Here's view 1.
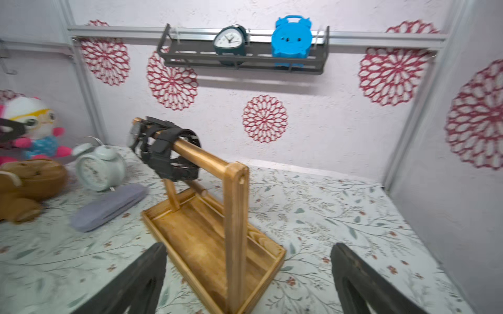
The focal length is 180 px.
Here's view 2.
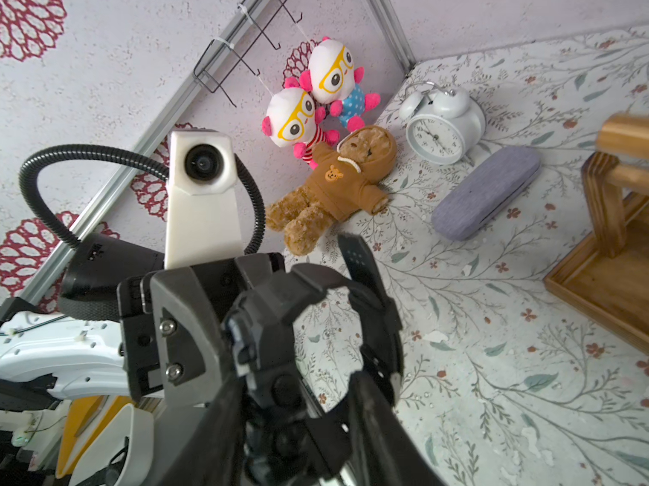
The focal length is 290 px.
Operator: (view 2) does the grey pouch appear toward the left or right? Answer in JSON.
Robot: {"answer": "right"}
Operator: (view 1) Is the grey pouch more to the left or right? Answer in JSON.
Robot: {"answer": "left"}
